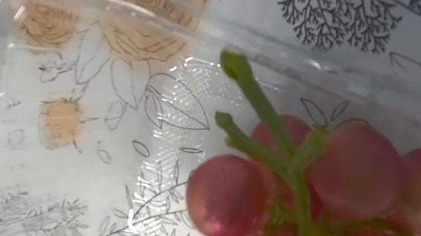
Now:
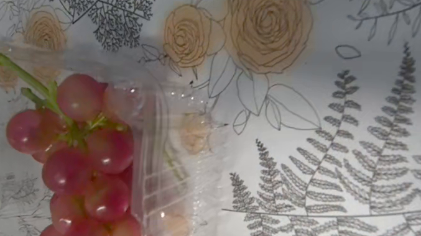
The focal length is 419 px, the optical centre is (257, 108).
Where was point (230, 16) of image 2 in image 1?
out of view
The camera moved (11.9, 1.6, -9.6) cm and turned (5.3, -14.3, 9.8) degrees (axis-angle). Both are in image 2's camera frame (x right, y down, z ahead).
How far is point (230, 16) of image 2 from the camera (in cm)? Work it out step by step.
Same point in image 1: out of view, so can't triangulate
Depth by eye ~ 17.5 cm
